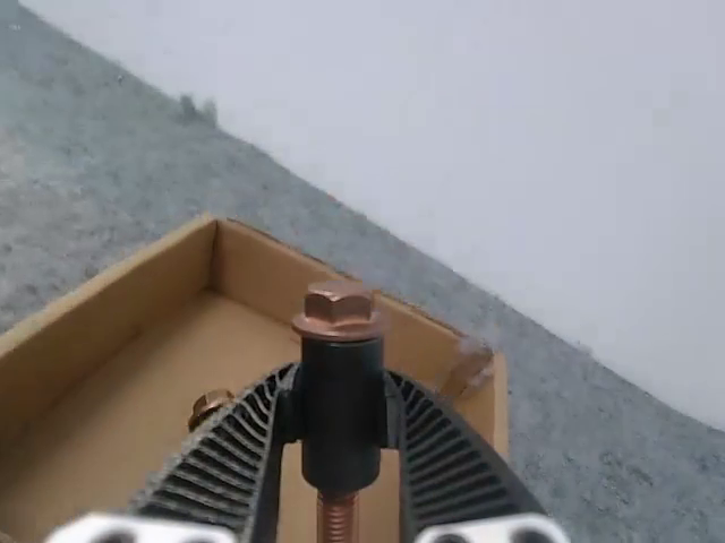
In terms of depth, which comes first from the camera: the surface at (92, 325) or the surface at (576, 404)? the surface at (92, 325)
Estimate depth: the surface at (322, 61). 16.0 inches
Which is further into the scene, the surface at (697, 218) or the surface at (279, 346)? the surface at (697, 218)
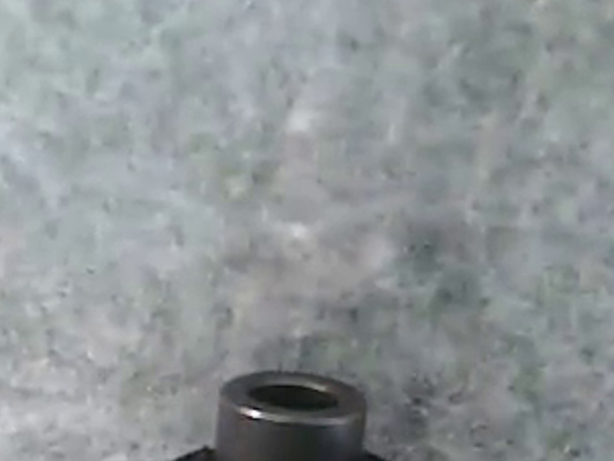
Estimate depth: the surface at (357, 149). 5.1 inches
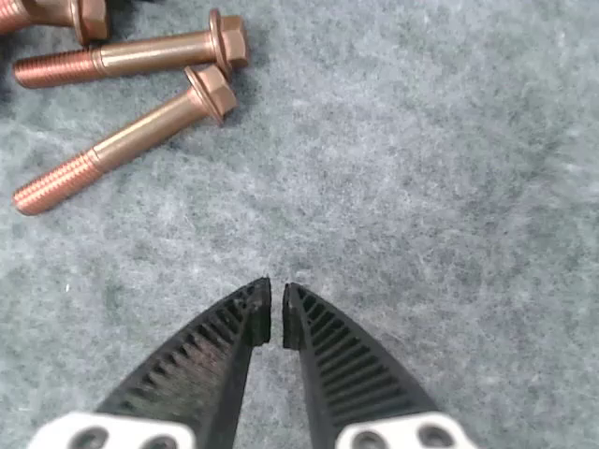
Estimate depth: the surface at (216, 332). 4.1 inches
